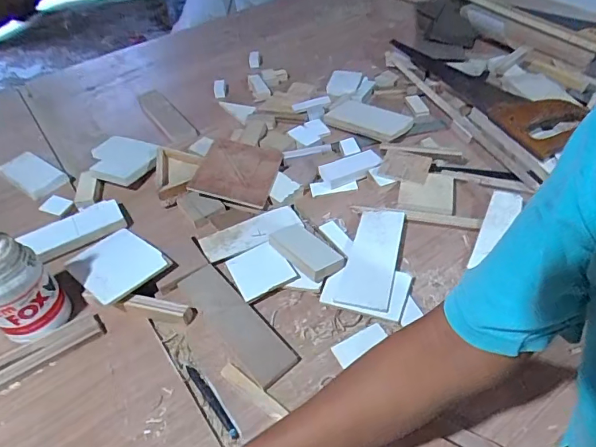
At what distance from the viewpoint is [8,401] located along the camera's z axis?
53.9cm

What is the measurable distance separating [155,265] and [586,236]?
0.52m

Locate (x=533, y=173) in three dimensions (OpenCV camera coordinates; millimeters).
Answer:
(366, -77, 696)

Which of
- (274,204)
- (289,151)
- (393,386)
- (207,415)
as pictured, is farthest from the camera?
(289,151)

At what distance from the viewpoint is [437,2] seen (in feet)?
3.89

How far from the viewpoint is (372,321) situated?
0.56 meters

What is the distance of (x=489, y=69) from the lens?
0.90m

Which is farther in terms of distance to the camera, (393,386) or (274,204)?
(274,204)

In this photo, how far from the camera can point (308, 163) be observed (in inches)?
30.12

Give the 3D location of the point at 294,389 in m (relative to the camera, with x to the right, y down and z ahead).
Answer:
(-0.004, 0.185, 0.512)

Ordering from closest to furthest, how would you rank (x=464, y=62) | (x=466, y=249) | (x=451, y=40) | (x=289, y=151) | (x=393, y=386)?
(x=393, y=386) → (x=466, y=249) → (x=289, y=151) → (x=464, y=62) → (x=451, y=40)

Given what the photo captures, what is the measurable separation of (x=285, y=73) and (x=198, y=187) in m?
0.42

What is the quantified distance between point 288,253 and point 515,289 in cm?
36.2

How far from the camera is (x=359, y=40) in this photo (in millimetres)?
1095

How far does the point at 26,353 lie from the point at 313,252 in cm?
37.3

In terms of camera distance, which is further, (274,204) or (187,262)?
(274,204)

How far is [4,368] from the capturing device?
22.16 inches

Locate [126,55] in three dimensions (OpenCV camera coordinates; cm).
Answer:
(-42.6, -41.9, 116.6)

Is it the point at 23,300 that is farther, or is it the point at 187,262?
the point at 187,262

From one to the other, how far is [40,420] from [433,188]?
0.59 m

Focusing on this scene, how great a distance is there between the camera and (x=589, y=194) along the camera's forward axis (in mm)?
234

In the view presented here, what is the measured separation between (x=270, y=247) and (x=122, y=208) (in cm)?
26.7

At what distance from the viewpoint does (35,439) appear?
1.670 feet
